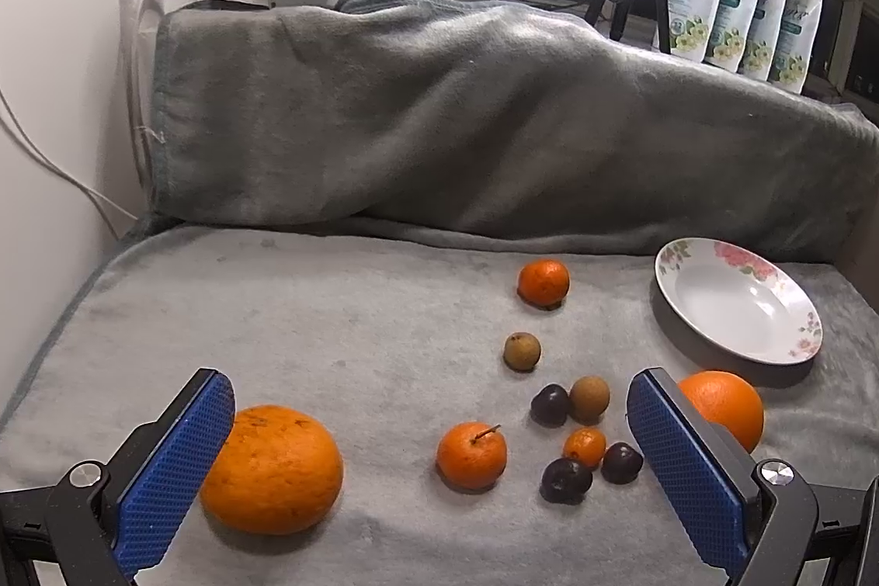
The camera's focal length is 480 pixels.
**If the image is given a quarter turn clockwise, would the big orange near [278, 470] end up below or above the tiny orange fruit near [541, 281]?**
above

**Which half of the frame is the better place to drop a tool that must not touch the big orange near [278, 470], right or left?**
right

**Scanning the photo from top to bottom, do you reach the big orange near [278, 470] after the tiny orange fruit near [541, 281]?**
yes

**Assuming identical actual sizes, which would cover fewer pixels: the tiny orange fruit near [541, 281] or the big orange near [278, 470]?**
the tiny orange fruit

